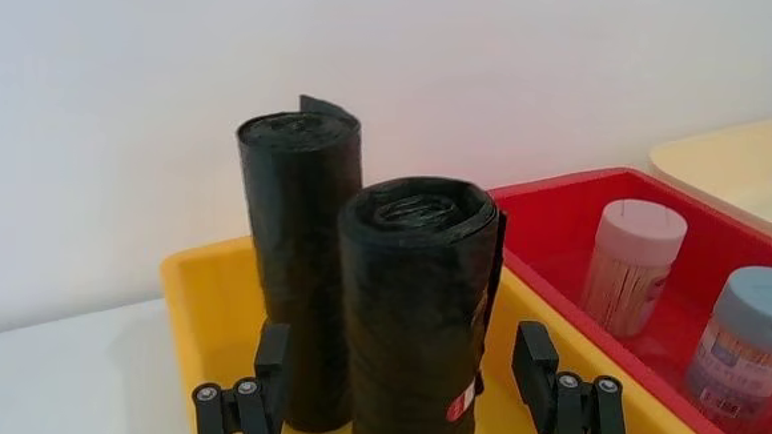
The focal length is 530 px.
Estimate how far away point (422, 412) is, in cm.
17.6
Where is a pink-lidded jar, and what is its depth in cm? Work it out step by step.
Position in the image: (640, 236)
Edges: (593, 252), (665, 281)
Size in the image = sqrt((665 - 593)^2 + (281 - 252)^2) = 78 px
Actual size: about 4.7 cm
Distance = focal length * actual size / size in the image = 530 * 4.7 / 78 = 31.9 cm
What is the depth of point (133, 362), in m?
0.330
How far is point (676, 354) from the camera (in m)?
0.342
